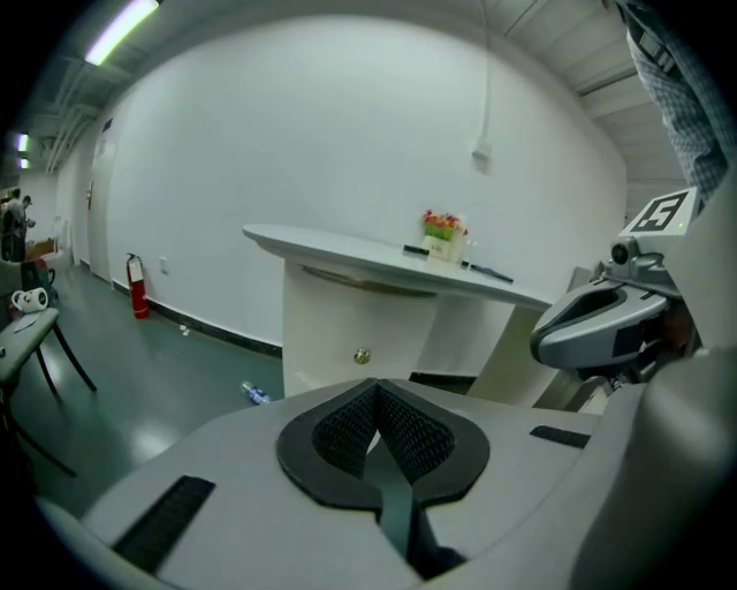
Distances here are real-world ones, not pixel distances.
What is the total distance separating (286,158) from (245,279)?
2.164ft

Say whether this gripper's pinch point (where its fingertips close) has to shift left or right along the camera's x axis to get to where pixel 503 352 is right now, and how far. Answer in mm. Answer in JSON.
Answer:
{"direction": "right", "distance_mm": 491}

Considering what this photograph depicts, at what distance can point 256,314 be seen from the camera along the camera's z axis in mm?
898

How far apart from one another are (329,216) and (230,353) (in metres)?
1.058

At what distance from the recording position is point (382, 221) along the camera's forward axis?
0.743 metres

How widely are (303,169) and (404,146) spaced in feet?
1.542

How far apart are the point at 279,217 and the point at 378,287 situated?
752 mm

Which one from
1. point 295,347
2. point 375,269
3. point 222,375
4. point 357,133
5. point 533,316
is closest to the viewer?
point 375,269

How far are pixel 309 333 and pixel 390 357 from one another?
0.499 feet

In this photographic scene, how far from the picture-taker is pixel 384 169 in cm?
67.1

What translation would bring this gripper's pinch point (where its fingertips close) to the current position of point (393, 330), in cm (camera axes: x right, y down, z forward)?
(2.5, 0.5, 16.7)

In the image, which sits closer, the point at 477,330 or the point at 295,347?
the point at 295,347

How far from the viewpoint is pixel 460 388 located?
38.44 inches

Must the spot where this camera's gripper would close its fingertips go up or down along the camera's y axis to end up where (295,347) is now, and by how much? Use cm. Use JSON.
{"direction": "down", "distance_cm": 5.6}

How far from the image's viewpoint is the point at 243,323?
919 millimetres

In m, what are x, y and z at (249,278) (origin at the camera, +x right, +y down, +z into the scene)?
(-0.678, -0.087, 0.833)

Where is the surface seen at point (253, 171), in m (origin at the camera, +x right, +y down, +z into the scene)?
(-0.588, -0.608, 0.651)

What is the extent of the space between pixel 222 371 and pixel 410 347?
3.621 feet

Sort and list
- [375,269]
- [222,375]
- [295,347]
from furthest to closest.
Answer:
[222,375]
[295,347]
[375,269]

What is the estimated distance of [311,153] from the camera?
25.19 inches

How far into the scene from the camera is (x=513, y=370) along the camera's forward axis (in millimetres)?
500

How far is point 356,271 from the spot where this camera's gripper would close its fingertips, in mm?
112

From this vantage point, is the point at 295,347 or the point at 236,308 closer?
the point at 295,347

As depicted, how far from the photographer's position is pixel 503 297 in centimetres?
24.9

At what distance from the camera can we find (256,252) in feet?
2.593

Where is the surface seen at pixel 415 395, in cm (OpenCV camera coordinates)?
(2.3, 5.6, 8.6)

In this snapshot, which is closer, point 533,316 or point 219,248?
point 533,316
